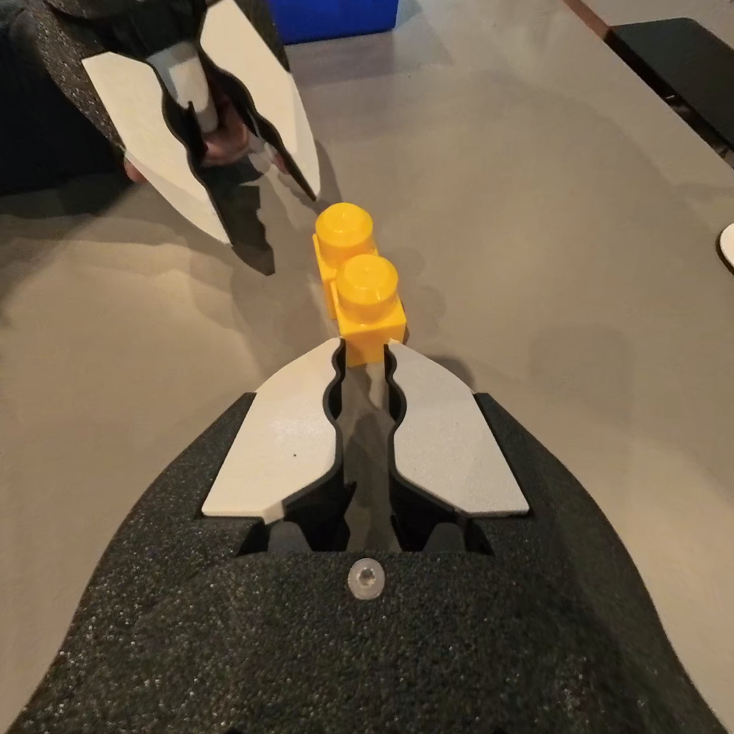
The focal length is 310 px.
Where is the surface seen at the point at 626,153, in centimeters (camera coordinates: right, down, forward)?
(20.7, -17.1, 24.6)

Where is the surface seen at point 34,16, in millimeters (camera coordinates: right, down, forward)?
(-143, -151, 132)

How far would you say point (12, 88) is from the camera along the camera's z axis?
187 mm

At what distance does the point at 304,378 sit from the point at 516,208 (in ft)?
0.701

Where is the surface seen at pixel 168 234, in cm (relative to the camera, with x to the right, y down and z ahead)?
(-14.0, -9.3, 21.6)

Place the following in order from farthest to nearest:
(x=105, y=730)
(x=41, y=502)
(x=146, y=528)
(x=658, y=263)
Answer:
1. (x=658, y=263)
2. (x=41, y=502)
3. (x=146, y=528)
4. (x=105, y=730)

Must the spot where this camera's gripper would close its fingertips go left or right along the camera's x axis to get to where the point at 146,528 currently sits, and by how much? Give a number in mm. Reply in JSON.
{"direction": "left", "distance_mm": 42}

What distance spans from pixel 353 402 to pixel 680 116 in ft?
1.265

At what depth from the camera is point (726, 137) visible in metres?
0.252

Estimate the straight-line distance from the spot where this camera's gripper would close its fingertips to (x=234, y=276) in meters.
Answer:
0.115

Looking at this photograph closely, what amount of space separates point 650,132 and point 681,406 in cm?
24.4

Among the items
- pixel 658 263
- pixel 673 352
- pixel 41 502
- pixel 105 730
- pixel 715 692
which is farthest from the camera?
pixel 658 263

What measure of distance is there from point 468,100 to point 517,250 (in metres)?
0.175

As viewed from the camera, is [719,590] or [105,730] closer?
[105,730]

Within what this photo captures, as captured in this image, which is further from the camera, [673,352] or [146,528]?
[673,352]

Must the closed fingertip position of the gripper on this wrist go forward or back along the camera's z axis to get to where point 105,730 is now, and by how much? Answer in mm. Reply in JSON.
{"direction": "back", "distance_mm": 107}

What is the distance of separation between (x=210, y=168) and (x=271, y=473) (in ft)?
0.884

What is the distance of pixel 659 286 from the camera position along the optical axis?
0.195 m

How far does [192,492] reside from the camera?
0.214ft

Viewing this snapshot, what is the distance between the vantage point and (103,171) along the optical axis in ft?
0.787

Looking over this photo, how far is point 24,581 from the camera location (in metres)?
0.135

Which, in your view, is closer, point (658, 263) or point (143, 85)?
point (143, 85)

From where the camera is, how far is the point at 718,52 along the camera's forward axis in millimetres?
304

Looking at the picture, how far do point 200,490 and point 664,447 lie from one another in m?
0.207

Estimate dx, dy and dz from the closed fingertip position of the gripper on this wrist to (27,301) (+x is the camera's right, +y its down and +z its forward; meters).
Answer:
(-0.214, -0.031, 0.052)

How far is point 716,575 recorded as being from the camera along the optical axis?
0.439 ft

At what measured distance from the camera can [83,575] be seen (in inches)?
5.35
